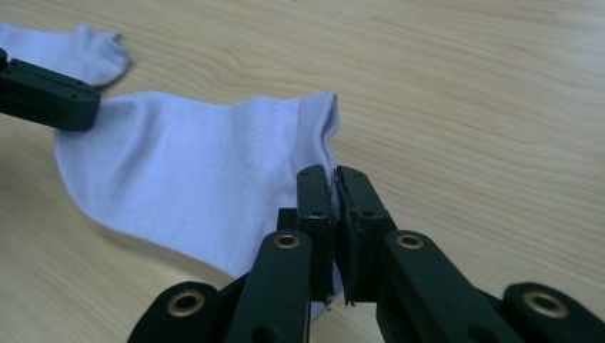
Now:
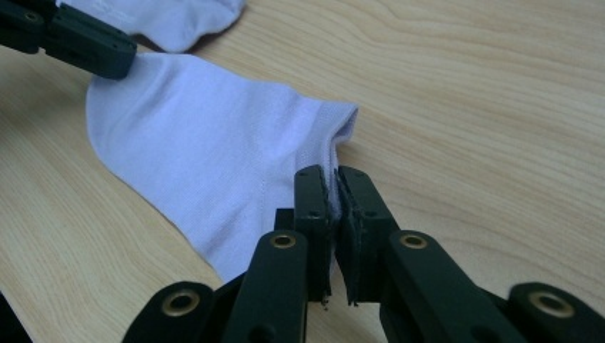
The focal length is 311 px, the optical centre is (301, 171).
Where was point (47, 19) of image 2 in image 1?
moved
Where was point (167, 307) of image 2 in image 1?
on the gripper
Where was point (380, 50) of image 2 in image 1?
[226, 92]
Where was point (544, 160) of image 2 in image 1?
hidden
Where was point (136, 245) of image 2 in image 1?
[18, 251]
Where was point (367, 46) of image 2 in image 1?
[217, 89]
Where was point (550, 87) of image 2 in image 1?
hidden
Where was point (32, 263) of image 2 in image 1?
out of view
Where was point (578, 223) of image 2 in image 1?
hidden
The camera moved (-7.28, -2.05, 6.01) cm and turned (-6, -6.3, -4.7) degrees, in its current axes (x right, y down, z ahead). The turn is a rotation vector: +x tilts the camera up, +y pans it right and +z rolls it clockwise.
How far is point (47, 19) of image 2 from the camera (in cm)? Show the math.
Match in image 1: it moved, so can't triangulate
Depth by eye ≈ 16.5 cm
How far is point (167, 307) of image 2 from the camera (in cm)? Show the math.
Match in image 1: it moves with the camera, so can't triangulate
Depth by eye ≈ 5.4 cm
